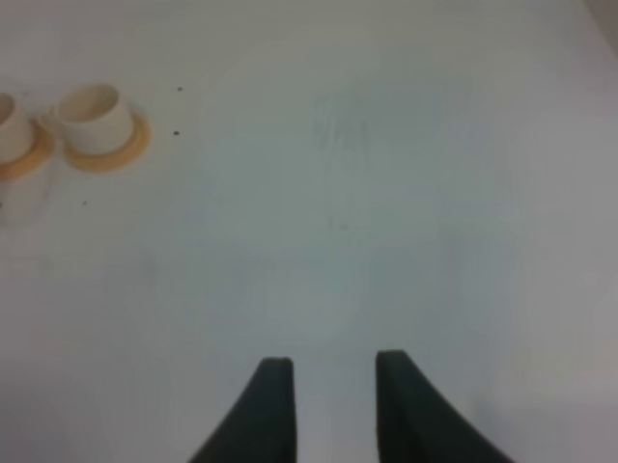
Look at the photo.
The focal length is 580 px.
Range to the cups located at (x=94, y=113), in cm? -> 47.0
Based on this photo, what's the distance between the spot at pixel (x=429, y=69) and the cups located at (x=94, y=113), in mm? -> 286
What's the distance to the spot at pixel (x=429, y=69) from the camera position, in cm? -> 51.5
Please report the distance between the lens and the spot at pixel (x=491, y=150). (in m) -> 0.450
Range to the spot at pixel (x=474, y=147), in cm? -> 45.4
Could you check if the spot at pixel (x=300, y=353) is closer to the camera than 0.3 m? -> no
